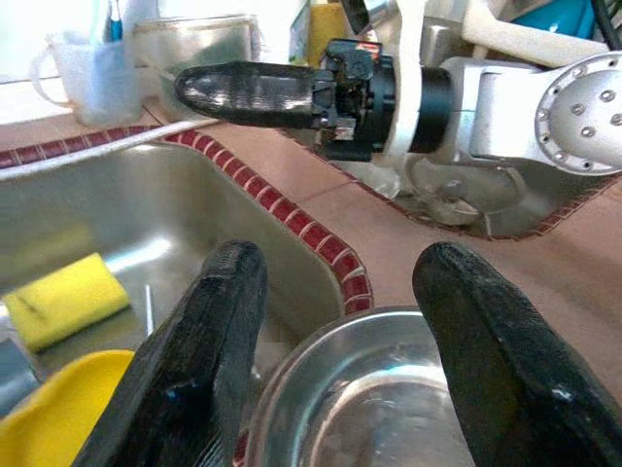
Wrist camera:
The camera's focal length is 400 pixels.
Looking at the spot at pixel (41, 257) and the spot at pixel (211, 452), what sits nearer the lens is the spot at pixel (211, 452).
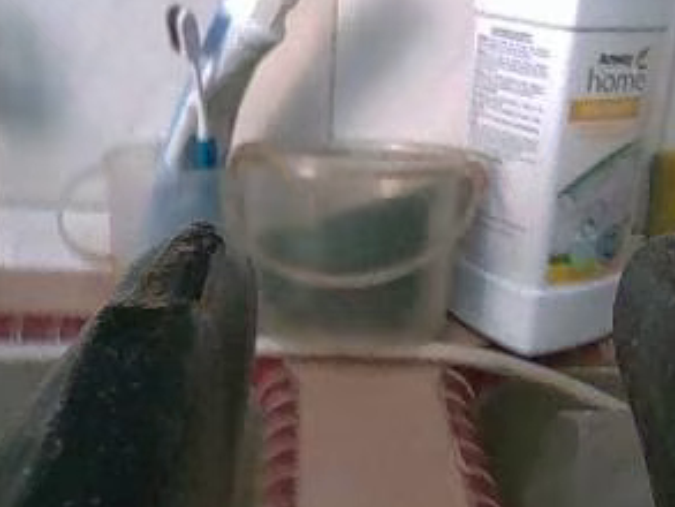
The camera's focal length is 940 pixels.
Looking at the spot at pixel (399, 14) and the spot at pixel (261, 26), what sits nearer the lens is the spot at pixel (261, 26).
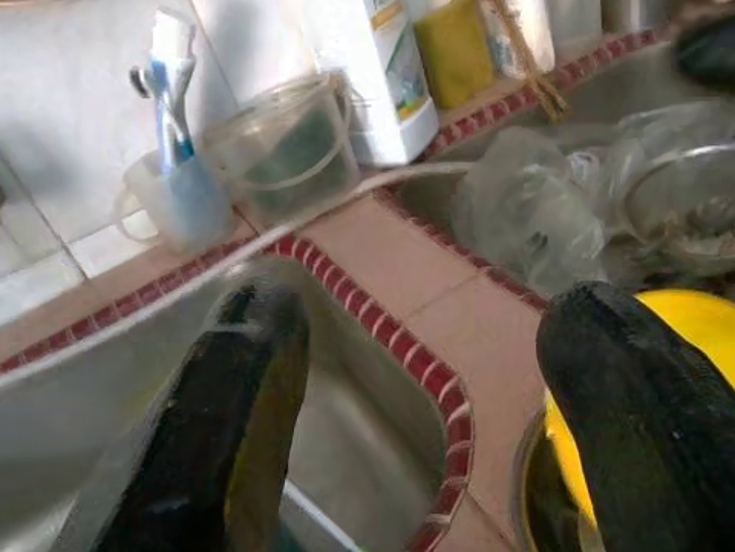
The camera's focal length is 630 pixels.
Looking at the spot at pixel (230, 440) and the spot at pixel (515, 427), what sits nearer the lens is the spot at pixel (230, 440).
